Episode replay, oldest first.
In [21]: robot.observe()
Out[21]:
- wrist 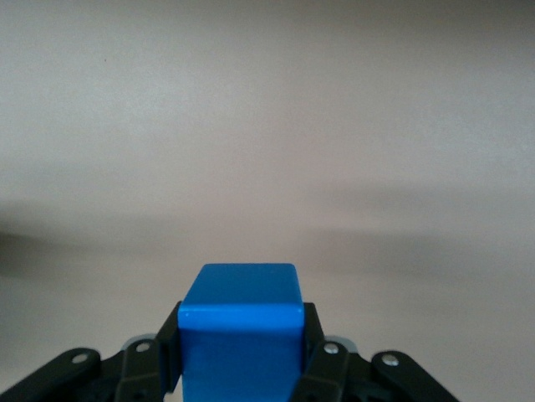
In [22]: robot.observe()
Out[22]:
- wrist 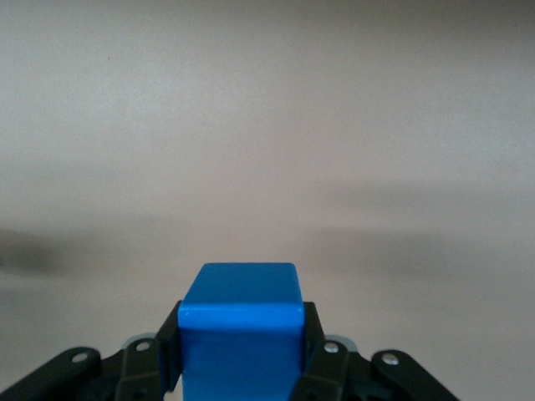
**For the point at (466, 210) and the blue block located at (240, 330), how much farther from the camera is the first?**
The point at (466, 210) is farther by 28.8cm.

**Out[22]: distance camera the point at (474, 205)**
Looks like 41.4cm.

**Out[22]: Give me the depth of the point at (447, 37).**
That's 37.5cm.

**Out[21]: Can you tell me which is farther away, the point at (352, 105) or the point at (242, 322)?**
The point at (352, 105) is the more distant one.

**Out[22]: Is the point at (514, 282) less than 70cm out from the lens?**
Yes.

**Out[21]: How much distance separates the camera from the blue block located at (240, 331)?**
Roughly 12.8cm.

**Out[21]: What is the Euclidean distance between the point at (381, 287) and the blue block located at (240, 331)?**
About 36.0cm apart.

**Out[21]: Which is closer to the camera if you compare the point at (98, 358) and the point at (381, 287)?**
The point at (98, 358) is nearer.

